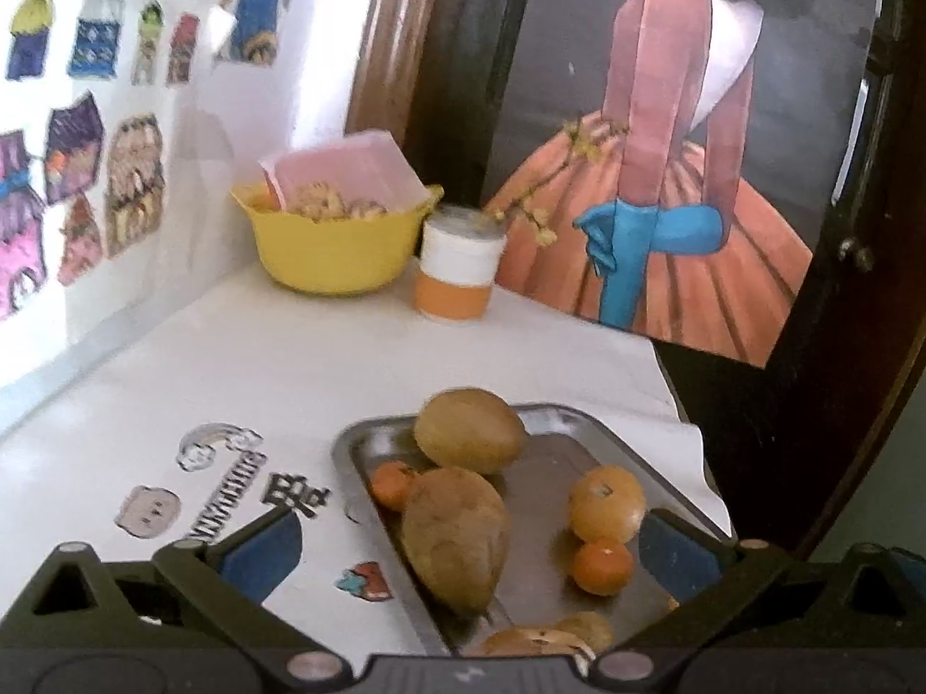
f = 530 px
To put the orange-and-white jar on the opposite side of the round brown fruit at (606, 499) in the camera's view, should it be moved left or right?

Right.

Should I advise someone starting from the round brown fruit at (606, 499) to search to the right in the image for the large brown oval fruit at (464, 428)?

No.

